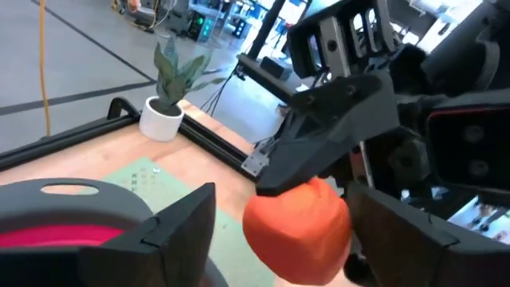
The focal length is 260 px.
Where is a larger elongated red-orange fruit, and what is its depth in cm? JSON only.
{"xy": [296, 222], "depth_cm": 8.6}
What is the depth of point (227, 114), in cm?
304.4
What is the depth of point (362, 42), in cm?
14.6
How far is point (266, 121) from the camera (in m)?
3.417
